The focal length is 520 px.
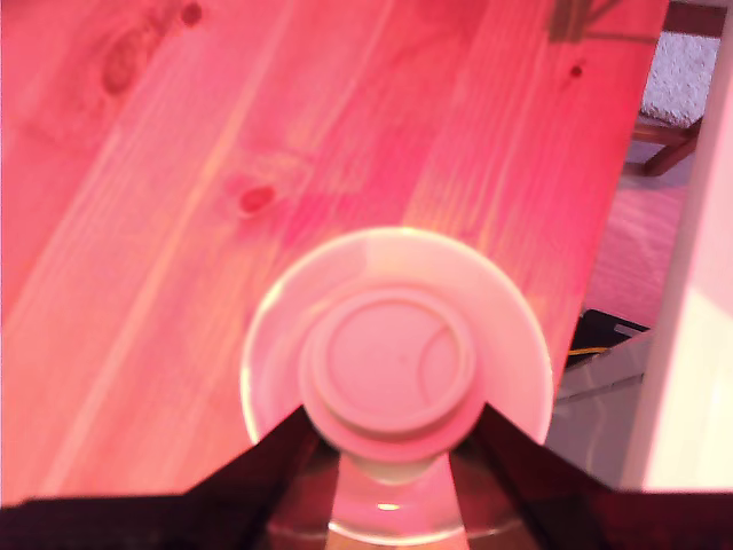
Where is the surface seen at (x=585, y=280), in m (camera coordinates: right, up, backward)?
(0.095, 0.000, -0.228)

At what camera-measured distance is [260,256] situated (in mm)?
226

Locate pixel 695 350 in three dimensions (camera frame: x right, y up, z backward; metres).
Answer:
(0.134, -0.029, -0.214)

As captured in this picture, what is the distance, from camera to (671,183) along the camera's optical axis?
996mm

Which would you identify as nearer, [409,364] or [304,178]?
[409,364]

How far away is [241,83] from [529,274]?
0.16m

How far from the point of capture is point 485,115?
0.24 m

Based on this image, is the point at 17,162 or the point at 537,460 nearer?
the point at 537,460

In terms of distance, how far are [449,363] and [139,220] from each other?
182 millimetres

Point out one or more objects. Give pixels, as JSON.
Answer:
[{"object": "cup", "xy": [275, 344]}]

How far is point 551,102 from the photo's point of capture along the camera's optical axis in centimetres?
24.8

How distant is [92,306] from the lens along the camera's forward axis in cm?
21.8

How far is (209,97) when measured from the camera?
242 millimetres

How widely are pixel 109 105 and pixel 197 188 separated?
0.192ft

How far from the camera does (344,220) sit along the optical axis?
9.08 inches

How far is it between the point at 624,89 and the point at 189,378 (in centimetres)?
24.0

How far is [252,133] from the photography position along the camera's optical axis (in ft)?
0.78

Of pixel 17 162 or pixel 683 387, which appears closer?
pixel 683 387
